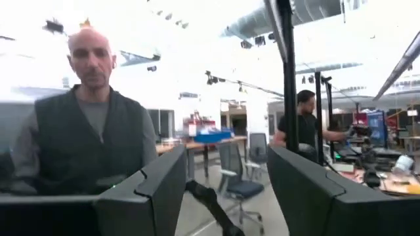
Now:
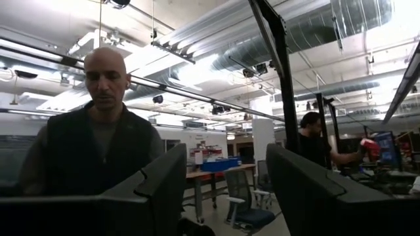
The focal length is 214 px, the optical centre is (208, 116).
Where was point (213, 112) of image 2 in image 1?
[208, 83]
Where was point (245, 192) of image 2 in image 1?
[237, 165]
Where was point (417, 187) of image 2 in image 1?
[400, 165]
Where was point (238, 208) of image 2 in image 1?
[230, 179]
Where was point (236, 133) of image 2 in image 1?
[230, 104]
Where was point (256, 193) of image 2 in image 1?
[247, 165]
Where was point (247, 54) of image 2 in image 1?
[245, 26]
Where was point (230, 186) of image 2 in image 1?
[223, 159]
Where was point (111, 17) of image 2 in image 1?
out of view
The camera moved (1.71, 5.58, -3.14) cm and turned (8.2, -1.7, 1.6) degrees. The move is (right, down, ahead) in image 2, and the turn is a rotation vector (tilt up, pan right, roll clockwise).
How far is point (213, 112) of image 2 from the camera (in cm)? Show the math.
Same point in image 1: (208, 83)
Lens distortion: small
Corrected for the turn = (208, 83) rotated by (-8.2, 1.7, -1.6) degrees = (214, 114)
Disparity in y = 114 − 112 = 2 px, too small to triangulate
Depth ≈ 551.6 cm
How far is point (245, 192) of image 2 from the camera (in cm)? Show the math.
Same point in image 1: (237, 165)
Lens distortion: small
Corrected for the turn = (237, 165) rotated by (-8.2, 1.7, -1.6) degrees = (247, 198)
Disparity in y = 198 − 192 = 6 px, too small to triangulate
Depth ≈ 304.0 cm
